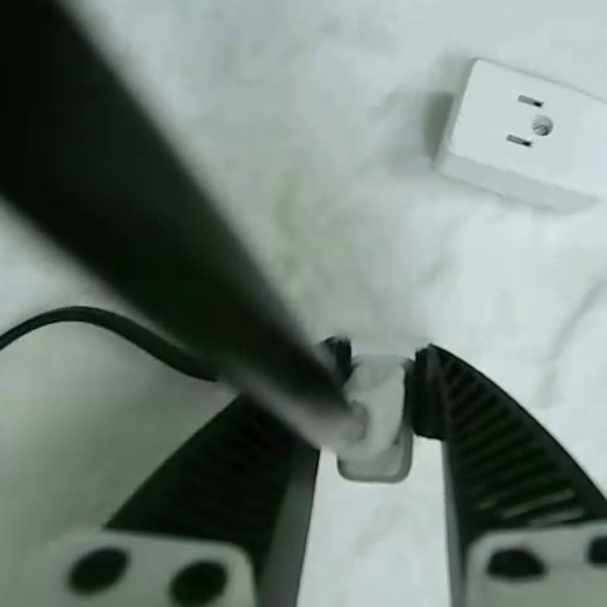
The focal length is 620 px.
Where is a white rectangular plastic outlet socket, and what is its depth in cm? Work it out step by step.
Position in the image: (528, 138)
Opposite edges: (527, 200), (565, 86)
Span in pixels = sqrt((565 - 527)^2 + (200 - 86)^2) = 120 px
Actual span: about 3.4 cm
Distance from the camera = focal length * actual span / span in pixels = 620 * 3.4 / 120 = 17.6 cm
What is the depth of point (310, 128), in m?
0.198
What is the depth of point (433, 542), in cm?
16.9
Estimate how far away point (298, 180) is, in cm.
19.3
